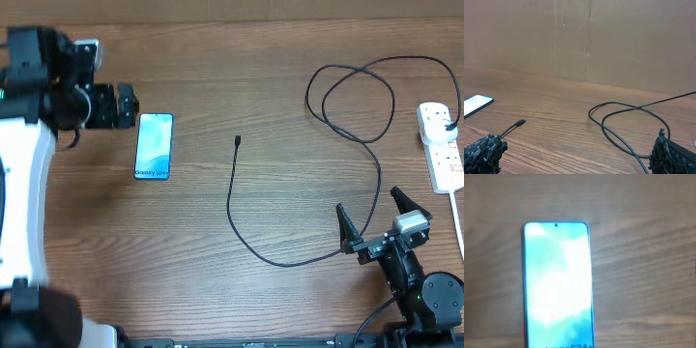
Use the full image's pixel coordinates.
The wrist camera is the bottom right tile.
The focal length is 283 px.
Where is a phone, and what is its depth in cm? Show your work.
Position in the image: (558, 291)
Edge pixels: (523, 293), (592, 291)
Apparent size = √((592 − 523)² + (293 − 291)²) = 69 px
Real size ≈ 7.7 cm
Depth = focal length × real size / apparent size = 283 × 7.7 / 69 = 31.6 cm
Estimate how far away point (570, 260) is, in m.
0.321
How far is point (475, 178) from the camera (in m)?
0.316
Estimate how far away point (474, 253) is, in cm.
31.0
